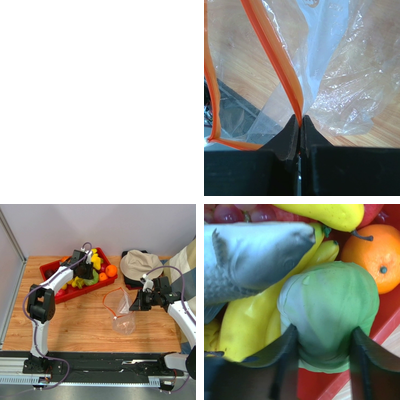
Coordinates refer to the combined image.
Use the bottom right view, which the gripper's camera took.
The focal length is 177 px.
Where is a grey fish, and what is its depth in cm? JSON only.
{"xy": [211, 269], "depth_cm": 9.8}
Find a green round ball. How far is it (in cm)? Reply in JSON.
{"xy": [330, 306], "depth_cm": 11.2}
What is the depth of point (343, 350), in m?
0.124
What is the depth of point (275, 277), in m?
0.110
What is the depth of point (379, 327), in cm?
17.1
